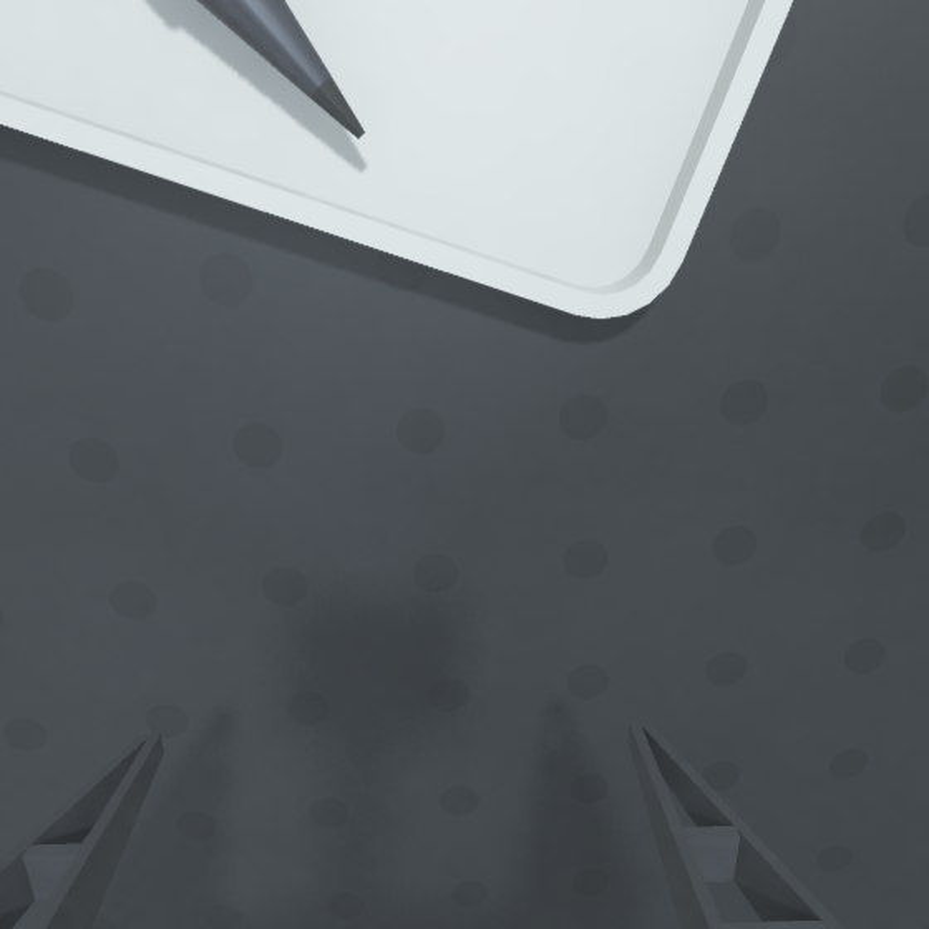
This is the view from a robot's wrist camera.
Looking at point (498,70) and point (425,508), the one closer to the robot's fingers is point (425,508).
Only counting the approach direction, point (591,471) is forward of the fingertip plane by 2.4 inches.
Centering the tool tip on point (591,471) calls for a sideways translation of 1.7 inches right.
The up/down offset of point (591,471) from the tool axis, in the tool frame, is 1.0 inches up.
